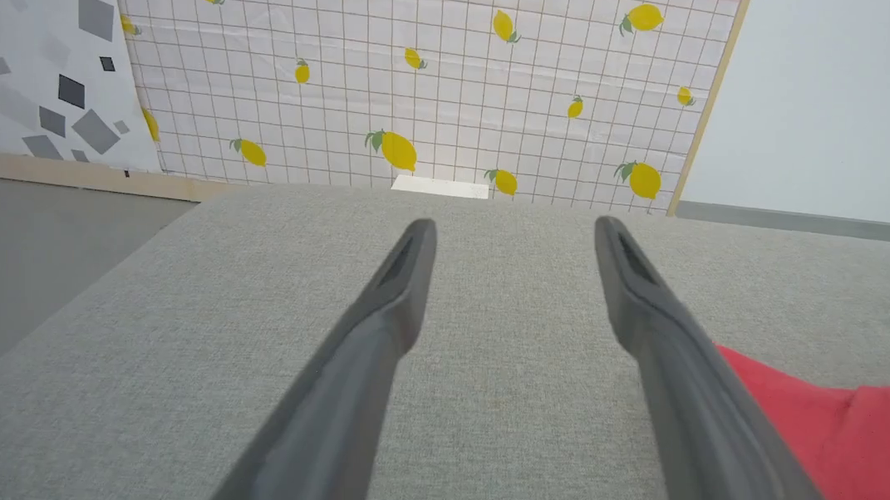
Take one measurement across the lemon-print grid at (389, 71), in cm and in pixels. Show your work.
Real size ≈ 124.6 cm
Edge pixels: (130, 43), (702, 105)
Size in pixels = √((702 - 130)² + (105 - 43)²) = 575 px
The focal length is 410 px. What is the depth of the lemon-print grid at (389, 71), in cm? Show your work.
Distance = focal length · real size / size in pixels = 410 · 124.6 / 575 = 88.8 cm
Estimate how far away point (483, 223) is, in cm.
40.4
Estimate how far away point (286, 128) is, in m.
0.916
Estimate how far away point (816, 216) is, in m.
1.240
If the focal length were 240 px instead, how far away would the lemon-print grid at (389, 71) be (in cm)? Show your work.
Distance = focal length · real size / size in pixels = 240 · 124.6 / 575 = 52.0 cm
